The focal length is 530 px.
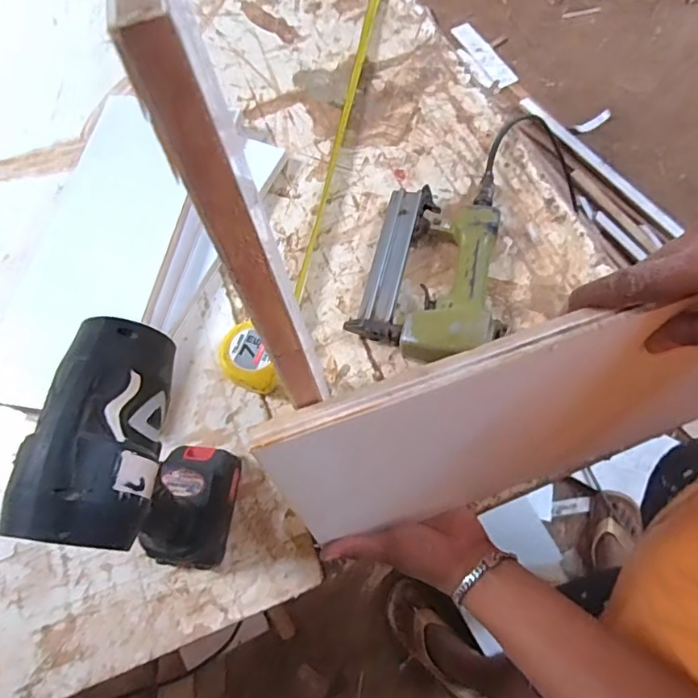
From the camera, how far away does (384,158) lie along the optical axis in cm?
72.0

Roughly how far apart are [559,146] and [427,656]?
4.767 ft

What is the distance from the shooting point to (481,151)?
0.705 m

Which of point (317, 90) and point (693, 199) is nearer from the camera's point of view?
point (317, 90)

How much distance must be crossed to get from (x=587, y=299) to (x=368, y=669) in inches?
44.42

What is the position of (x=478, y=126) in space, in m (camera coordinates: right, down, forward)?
(0.177, -0.303, 0.721)

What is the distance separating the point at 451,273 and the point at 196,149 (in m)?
0.489

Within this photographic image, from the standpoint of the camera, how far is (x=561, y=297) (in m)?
0.611

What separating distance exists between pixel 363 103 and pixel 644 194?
1.176m

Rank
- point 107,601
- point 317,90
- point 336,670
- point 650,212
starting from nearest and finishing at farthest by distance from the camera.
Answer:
point 107,601 < point 317,90 < point 336,670 < point 650,212

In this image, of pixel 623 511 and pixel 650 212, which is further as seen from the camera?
pixel 650 212

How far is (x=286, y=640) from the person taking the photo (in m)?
1.173

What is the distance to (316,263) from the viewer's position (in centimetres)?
66.4

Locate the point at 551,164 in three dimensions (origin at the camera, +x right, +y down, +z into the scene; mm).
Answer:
(613, -560, 1599)

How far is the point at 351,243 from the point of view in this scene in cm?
67.1

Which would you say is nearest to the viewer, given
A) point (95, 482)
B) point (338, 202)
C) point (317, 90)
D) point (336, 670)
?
point (95, 482)

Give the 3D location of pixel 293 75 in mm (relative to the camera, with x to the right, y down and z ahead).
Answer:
(-83, -411, 793)

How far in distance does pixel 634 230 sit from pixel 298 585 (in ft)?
4.722

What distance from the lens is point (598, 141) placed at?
1656 mm

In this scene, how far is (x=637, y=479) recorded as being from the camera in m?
1.212

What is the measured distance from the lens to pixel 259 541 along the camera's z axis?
1.770 ft

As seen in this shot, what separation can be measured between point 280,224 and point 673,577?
1.841ft

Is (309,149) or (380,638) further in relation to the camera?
(380,638)
